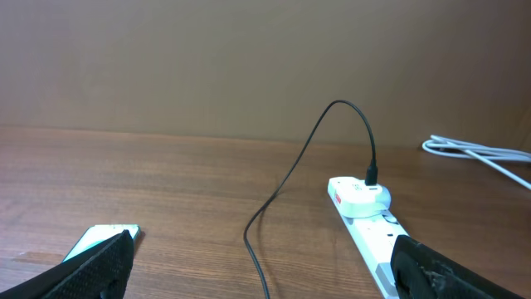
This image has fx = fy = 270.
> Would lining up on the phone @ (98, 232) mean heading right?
no
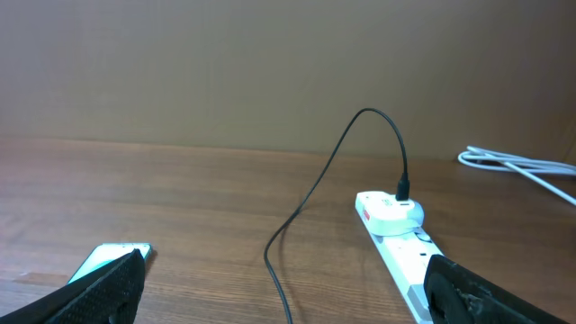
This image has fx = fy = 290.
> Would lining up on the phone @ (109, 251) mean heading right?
no
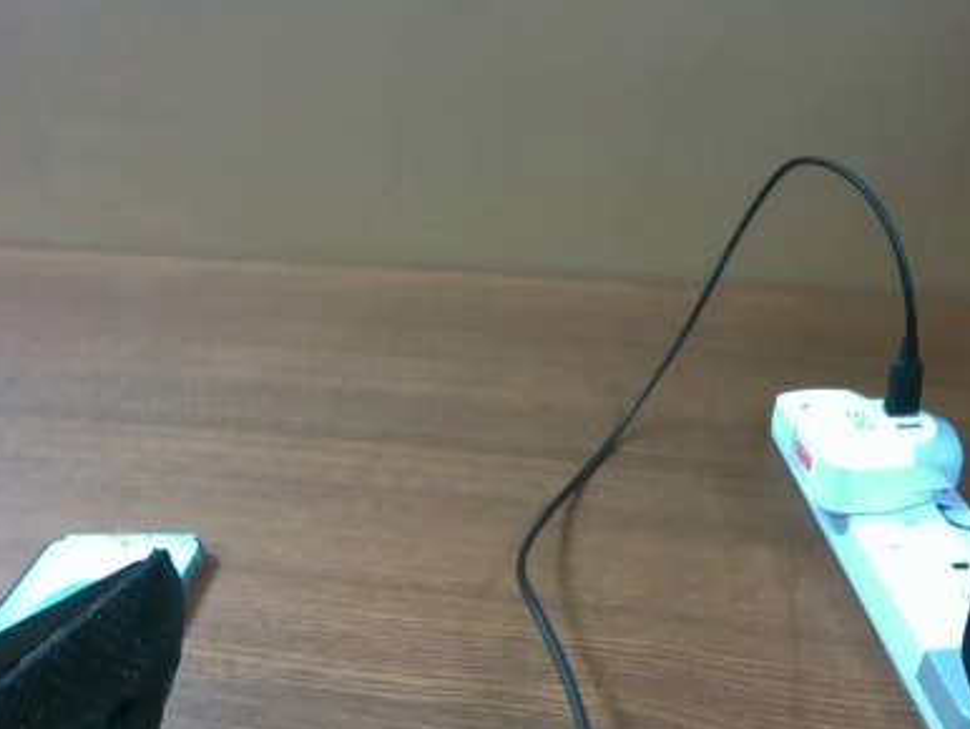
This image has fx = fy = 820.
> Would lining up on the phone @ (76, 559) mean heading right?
no
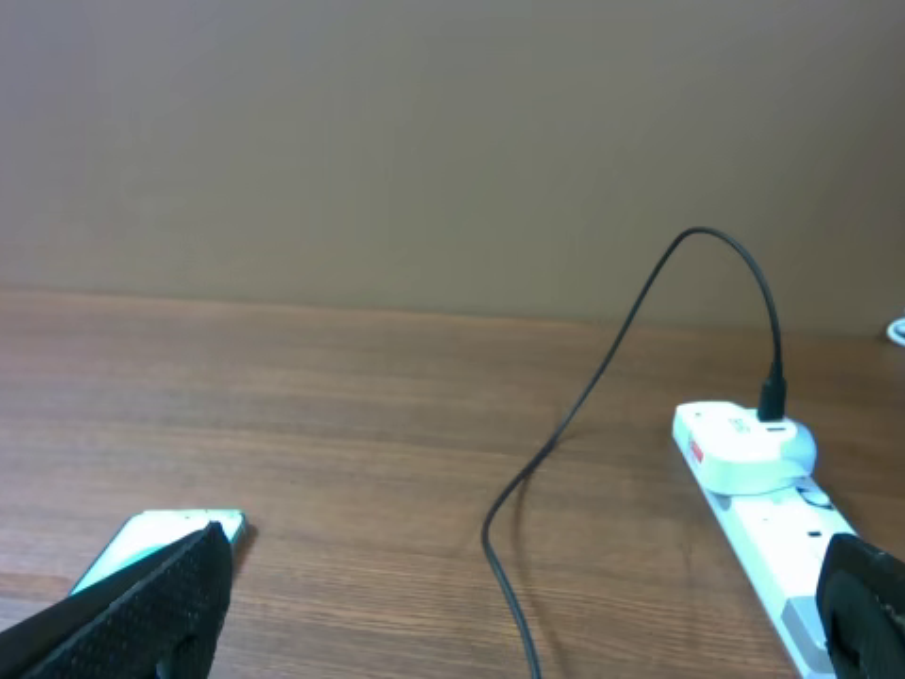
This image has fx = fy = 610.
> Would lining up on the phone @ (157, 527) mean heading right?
no
